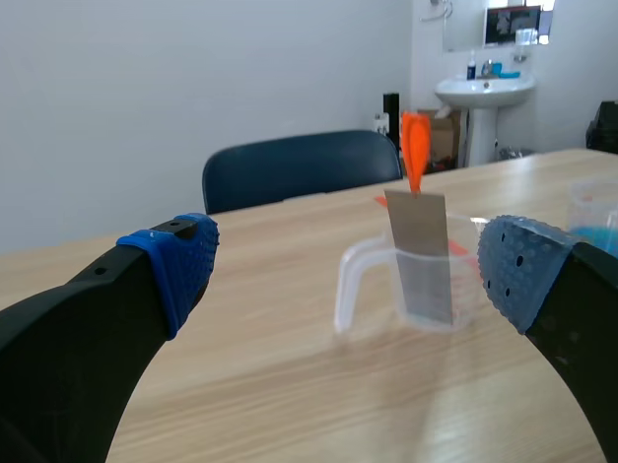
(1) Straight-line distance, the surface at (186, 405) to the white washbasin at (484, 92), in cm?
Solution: 227.9 centimeters.
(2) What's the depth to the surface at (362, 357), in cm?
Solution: 33.0 centimeters.
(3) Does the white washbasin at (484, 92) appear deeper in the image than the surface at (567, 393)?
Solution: Yes.
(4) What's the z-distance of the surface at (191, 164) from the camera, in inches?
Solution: 52.1 inches.
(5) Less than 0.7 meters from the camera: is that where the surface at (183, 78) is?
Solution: No.
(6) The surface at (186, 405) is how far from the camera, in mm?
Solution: 297 millimeters.
